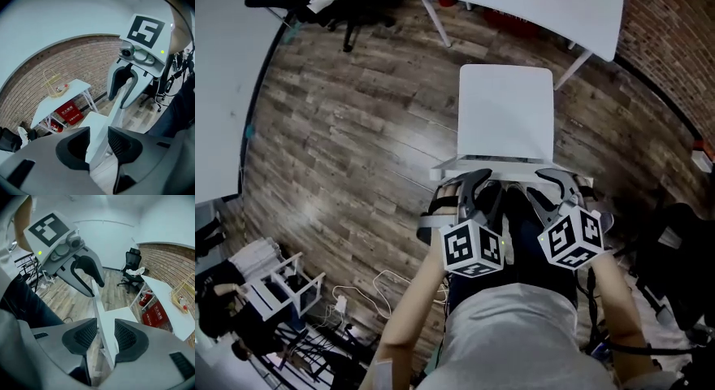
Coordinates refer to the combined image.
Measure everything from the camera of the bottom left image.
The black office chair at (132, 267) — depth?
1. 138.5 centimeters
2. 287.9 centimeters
1. 138.5 centimeters
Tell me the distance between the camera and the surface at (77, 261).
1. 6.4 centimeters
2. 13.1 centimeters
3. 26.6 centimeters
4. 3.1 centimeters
2. 13.1 centimeters
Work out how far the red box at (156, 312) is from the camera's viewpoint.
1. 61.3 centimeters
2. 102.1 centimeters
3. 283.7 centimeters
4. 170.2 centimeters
1. 61.3 centimeters
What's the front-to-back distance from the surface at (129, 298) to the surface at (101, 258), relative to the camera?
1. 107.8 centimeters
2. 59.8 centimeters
1. 107.8 centimeters
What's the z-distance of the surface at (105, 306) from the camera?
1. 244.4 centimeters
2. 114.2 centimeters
2. 114.2 centimeters
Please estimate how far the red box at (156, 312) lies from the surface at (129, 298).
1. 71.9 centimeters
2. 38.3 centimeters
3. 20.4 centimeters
1. 71.9 centimeters
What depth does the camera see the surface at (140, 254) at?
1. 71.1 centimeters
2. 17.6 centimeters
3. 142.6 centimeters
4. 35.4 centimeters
3. 142.6 centimeters
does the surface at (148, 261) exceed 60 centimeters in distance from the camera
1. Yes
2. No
1. Yes
